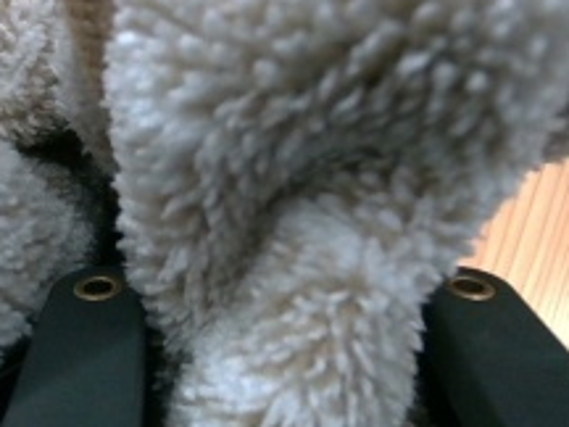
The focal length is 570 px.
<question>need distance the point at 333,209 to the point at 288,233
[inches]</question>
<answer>approx. 0.2 inches</answer>
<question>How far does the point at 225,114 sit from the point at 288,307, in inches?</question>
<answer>approx. 0.9 inches</answer>
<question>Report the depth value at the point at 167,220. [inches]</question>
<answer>approx. 2.5 inches</answer>
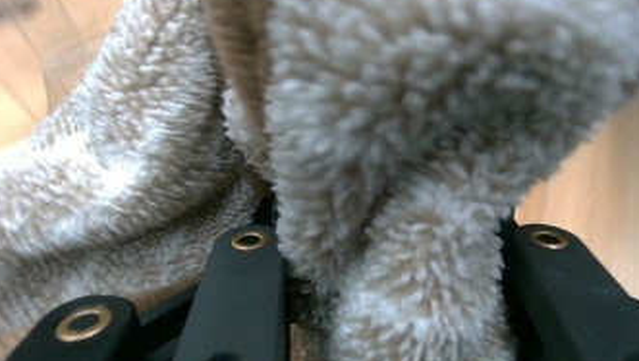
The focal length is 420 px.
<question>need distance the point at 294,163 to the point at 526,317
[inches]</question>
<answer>approx. 1.8 inches</answer>
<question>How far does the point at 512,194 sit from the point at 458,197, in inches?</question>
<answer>approx. 0.4 inches</answer>
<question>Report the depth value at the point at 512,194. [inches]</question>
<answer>approx. 2.5 inches</answer>
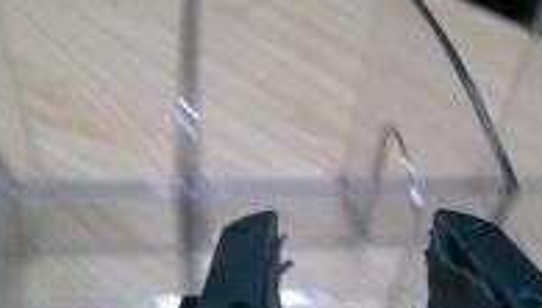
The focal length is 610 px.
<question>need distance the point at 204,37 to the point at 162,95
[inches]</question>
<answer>approx. 3.3 inches</answer>
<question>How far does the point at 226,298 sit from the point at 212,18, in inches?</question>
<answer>approx. 16.7 inches</answer>
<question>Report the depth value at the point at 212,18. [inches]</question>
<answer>approx. 18.9 inches</answer>
